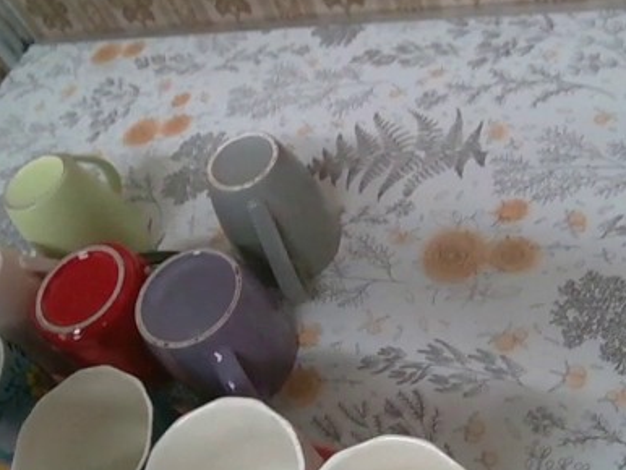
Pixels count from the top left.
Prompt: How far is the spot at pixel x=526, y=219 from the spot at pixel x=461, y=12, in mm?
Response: Roughly 273 millimeters.

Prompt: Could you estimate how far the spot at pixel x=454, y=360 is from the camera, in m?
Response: Maybe 0.408 meters.

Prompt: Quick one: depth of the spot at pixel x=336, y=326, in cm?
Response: Maybe 45.2 centimeters.

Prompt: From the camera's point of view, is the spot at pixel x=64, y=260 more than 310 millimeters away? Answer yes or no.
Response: Yes

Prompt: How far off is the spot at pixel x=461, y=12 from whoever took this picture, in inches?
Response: The camera is 24.8 inches from the spot at pixel x=461, y=12.

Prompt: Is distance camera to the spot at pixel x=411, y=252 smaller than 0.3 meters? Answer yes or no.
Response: No

